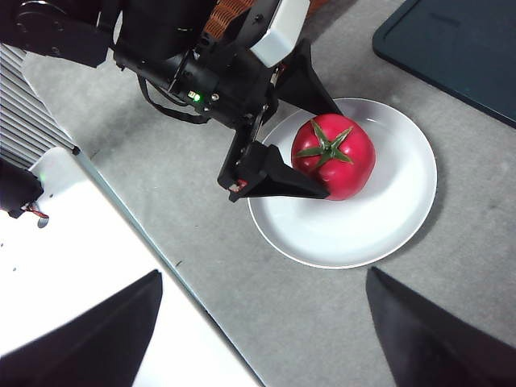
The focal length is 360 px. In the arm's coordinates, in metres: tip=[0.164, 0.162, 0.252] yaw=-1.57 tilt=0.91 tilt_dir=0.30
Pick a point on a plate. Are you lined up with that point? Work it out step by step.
Plate: at (388, 218)
Spot straight below the gripper: (356, 343)
Gap right in the image ≈ 0.042 m
Gap up in the image ≈ 0.108 m
Image right, in the arm's axes = (cos(yaw), sin(yaw)) = (cos(-1.57), sin(-1.57)) = (0.001, -1.000)
Image up, in the arm's axes = (-sin(yaw), cos(yaw)) = (1.000, 0.001)
Move = gap right · image right + gap up · image up = 0.042 · (0.001, -1.000) + 0.108 · (1.000, 0.001) = (0.108, -0.042) m
New position = tip + move = (0.164, 0.162) + (0.108, -0.042) = (0.272, 0.120) m
Distance to move = √(0.108² + (-0.042)²) = 0.116 m
Lined up (within 0.02 m)? 0.116 ≥ 0.02, so no
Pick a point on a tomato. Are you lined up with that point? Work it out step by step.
Tomato: at (334, 157)
Spot straight below the gripper: (356, 343)
Gap right in the image ≈ 0.006 m (measured parallel to the ground, though from here the point appears left of the landing spot)
Gap up in the image ≈ 0.145 m
Image right, in the arm's axes = (cos(yaw), sin(yaw)) = (cos(-1.57), sin(-1.57)) = (0.001, -1.000)
Image up, in the arm's axes = (-sin(yaw), cos(yaw)) = (1.000, 0.001)
Move = gap right · image right + gap up · image up = 0.006 · (0.001, -1.000) + 0.145 · (1.000, 0.001) = (0.145, -0.006) m
New position = tip + move = (0.164, 0.162) + (0.145, -0.006) = (0.309, 0.156) m
Distance to move = √(0.145² + (-0.006)²) = 0.145 m
Lined up (within 0.02 m)? 0.145 ≥ 0.02, so no
